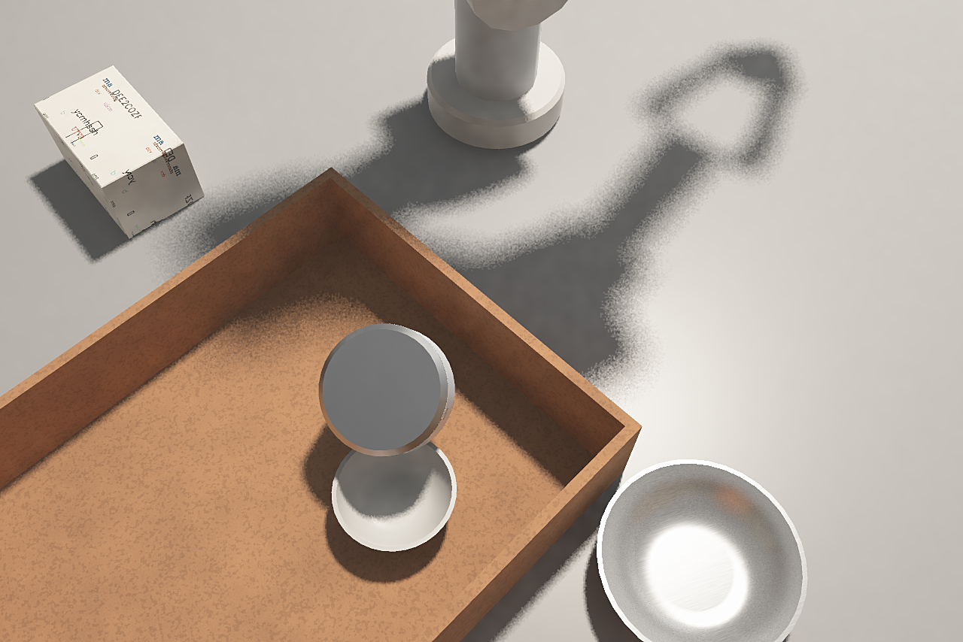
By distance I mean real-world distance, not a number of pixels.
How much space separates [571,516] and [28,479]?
37.1cm

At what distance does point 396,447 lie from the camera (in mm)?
547

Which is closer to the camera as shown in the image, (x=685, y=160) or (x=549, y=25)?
(x=685, y=160)

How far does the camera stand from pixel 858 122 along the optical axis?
0.79 meters

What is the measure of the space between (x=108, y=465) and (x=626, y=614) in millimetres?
362

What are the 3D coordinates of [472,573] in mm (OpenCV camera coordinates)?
(-6, 165, 566)

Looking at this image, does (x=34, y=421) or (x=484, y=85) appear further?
(x=484, y=85)

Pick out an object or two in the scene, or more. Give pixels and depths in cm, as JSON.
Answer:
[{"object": "can", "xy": [386, 390], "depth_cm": 55.1}, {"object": "box", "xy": [121, 150], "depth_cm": 67.0}]

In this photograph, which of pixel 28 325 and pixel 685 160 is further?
pixel 685 160

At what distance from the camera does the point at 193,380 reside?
637mm

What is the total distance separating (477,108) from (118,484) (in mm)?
409

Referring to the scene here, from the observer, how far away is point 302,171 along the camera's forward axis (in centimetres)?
74.7

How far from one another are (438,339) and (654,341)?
0.17 meters

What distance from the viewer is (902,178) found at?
0.75 m

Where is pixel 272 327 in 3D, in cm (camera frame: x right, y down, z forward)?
(-15.9, 0.5, 66.1)

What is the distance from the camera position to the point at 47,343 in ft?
2.15

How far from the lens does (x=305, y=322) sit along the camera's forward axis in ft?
2.18

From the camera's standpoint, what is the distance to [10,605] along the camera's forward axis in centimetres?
55.1
